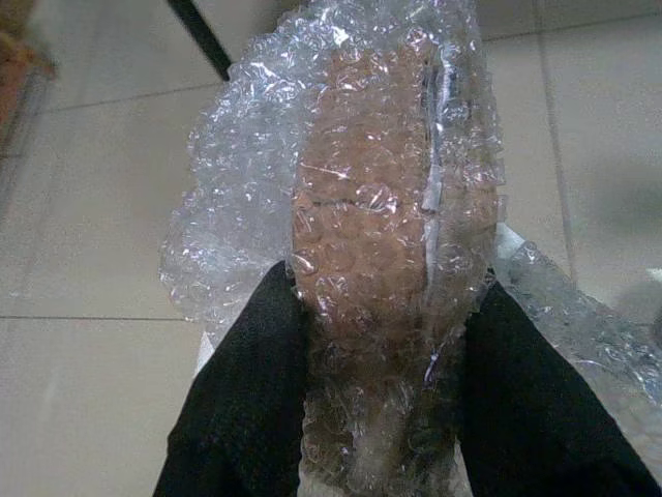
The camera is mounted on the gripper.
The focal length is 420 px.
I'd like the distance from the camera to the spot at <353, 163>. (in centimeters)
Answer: Roughly 7.8 centimeters
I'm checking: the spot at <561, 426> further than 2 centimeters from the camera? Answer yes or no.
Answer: Yes
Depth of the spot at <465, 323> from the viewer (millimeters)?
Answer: Roughly 72 millimeters
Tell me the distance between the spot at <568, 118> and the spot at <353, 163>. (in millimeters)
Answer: Roughly 737 millimeters
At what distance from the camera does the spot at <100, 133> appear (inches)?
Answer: Roughly 36.6 inches
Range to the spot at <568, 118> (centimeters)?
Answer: Roughly 68.0 centimeters
